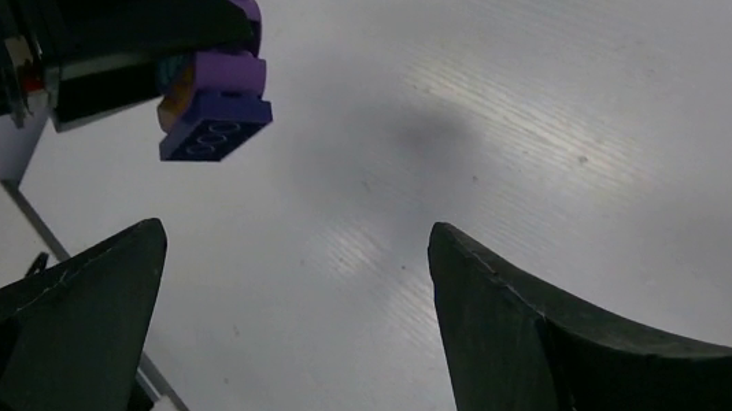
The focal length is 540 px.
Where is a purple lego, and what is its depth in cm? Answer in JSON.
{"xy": [218, 122], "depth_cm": 22.3}
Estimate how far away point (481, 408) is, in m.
0.10
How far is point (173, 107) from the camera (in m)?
0.24
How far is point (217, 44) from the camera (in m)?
0.22
